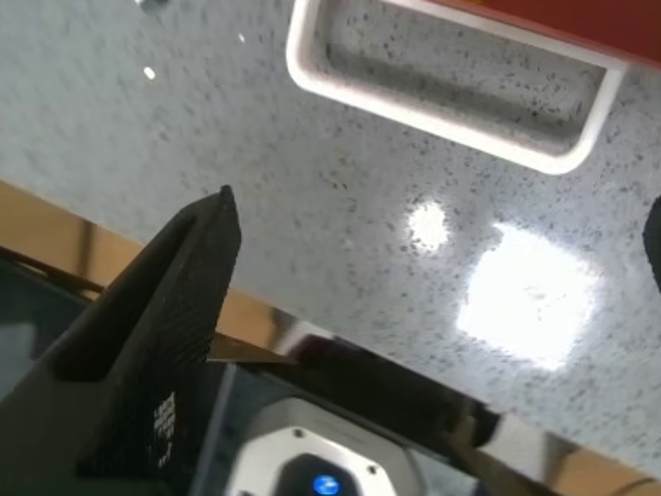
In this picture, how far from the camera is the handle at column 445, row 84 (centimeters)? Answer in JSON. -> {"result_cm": 28.0}
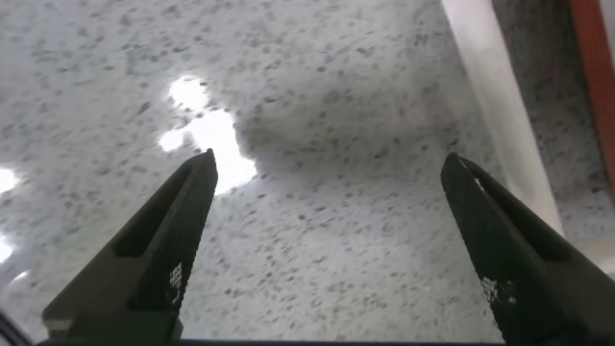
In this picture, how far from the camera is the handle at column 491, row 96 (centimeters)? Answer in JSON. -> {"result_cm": 14.2}
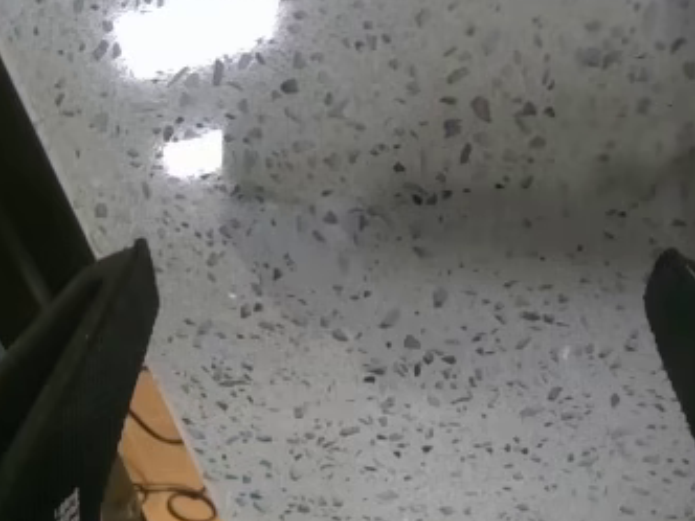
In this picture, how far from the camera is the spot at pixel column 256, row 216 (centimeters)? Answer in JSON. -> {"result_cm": 15.3}
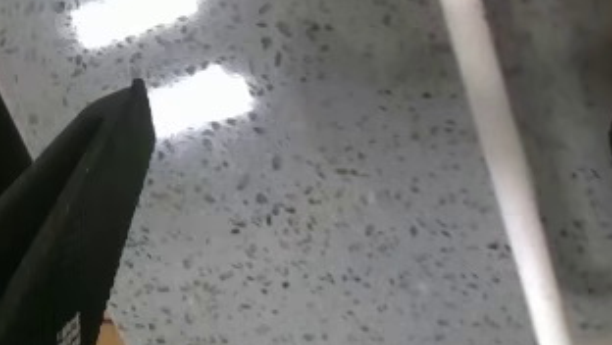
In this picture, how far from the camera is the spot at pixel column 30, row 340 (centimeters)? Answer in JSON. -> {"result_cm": 8.0}
